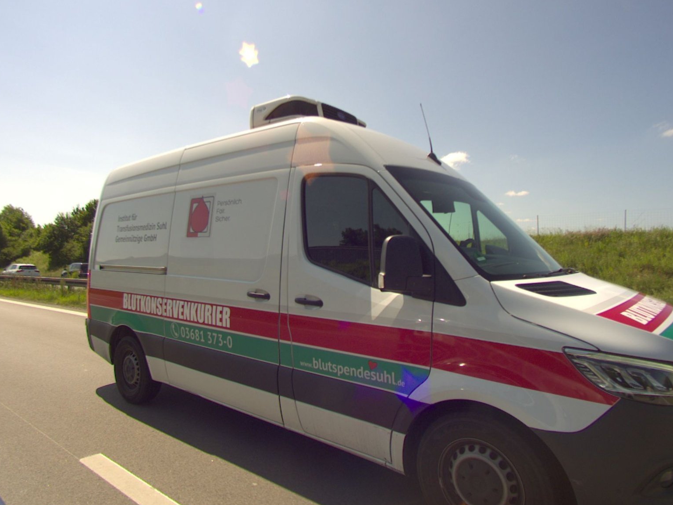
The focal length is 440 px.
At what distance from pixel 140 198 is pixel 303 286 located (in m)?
2.14

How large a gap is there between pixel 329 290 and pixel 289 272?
18.6 inches

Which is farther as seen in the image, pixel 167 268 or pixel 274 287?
pixel 167 268

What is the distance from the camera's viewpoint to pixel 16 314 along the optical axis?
12.2 metres

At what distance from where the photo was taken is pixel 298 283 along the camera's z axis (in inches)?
141

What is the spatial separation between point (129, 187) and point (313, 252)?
2160 millimetres

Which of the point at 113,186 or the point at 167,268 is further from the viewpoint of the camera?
the point at 113,186

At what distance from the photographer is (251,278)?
11.6 feet

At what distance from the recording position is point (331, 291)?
3594 mm

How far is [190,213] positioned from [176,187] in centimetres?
50

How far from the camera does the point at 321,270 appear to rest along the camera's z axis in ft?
13.8

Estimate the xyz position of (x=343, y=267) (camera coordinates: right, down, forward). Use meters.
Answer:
(0.08, 0.17, 4.90)

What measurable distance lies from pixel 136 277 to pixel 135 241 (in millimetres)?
500

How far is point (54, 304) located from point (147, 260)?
13083mm

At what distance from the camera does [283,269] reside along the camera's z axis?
12.7ft

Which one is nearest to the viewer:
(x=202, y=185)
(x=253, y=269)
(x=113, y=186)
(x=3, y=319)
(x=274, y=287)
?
(x=274, y=287)

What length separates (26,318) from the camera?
37.3 feet

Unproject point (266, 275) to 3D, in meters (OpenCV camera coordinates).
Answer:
(-0.59, 0.19, 3.63)

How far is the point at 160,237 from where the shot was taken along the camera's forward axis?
414cm

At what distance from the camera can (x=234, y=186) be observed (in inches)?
190

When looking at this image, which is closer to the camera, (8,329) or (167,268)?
(167,268)

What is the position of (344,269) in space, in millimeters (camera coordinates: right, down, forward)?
(81, 180, 4771)

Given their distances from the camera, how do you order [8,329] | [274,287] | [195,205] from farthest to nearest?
[8,329], [195,205], [274,287]
